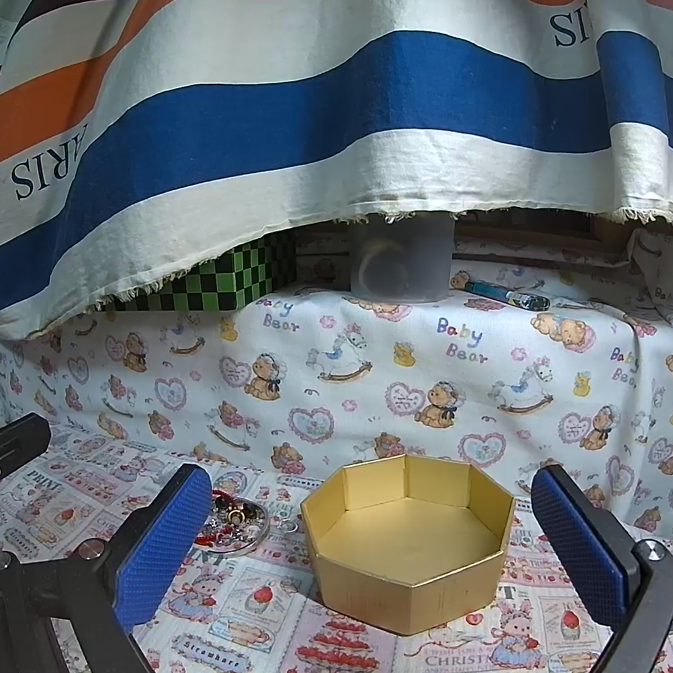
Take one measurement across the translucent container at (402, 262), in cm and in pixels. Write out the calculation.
Physical size ~ 7.4 cm
Edge pixels: (350, 257), (451, 257)
Apparent size = 451 - 350 = 101 px
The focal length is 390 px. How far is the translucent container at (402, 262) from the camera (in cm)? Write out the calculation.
Depth = focal length * physical size / apparent size = 390 * 7.4 / 101 = 28.6 cm
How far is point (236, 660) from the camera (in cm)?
13.5
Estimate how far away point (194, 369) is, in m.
0.293
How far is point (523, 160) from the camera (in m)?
0.215
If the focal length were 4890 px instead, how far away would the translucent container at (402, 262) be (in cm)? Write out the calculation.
Depth = focal length * physical size / apparent size = 4890 * 7.4 / 101 = 358.3 cm
